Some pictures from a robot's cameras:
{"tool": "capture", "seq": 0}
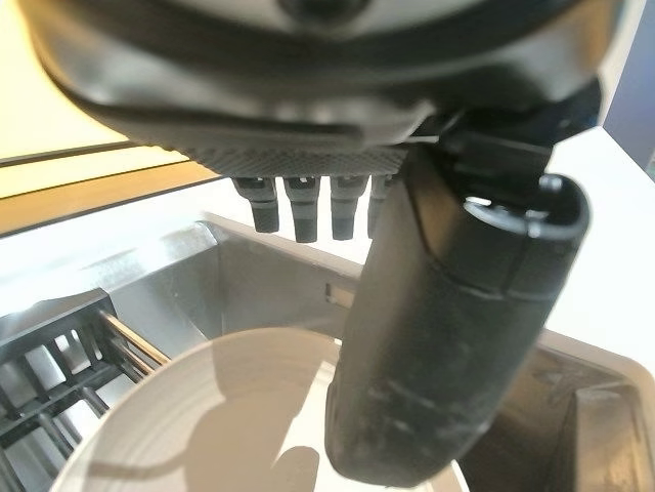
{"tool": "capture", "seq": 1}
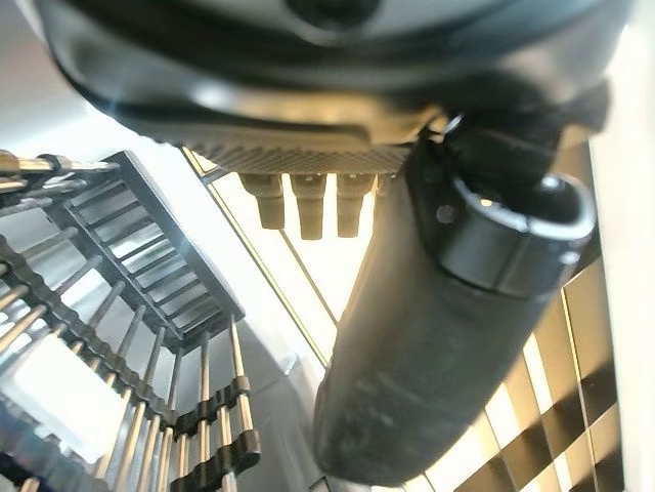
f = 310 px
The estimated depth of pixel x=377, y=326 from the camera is 6 cm.
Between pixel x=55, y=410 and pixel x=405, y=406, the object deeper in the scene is pixel x=55, y=410.
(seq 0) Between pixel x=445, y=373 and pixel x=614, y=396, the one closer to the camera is pixel x=445, y=373.
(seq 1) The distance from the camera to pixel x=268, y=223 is 14 cm.
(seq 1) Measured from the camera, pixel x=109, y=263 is 32 cm away.
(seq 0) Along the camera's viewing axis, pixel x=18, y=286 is 25 cm out.
